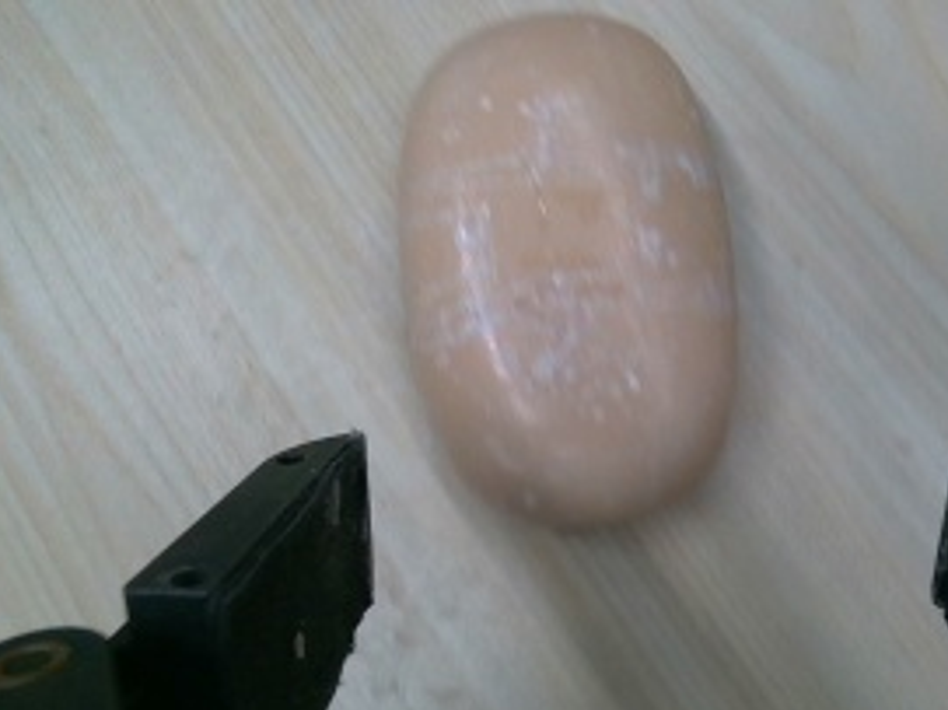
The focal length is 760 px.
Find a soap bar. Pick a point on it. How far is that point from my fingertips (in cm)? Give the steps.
Where the fingertips would meet: at (639, 477), depth ≈ 11.2 cm
Soap bar: at (568, 292), depth ≈ 12.4 cm
Ahead = object depth - fingertip depth = 12.4 - 11.2 = 1.2 cm
Right of the fingertips ≈ -1.1 cm
Down from the fingertips ≈ -2.9 cm
Straight-line distance = sqrt(ahead^2 + right^2 + down^2) = sqrt(1.2^2 + (-1.1)^2 + (-2.9)^2) = 3.3 cm
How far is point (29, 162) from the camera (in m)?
0.156
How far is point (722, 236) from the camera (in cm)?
13.1
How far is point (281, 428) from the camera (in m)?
0.151
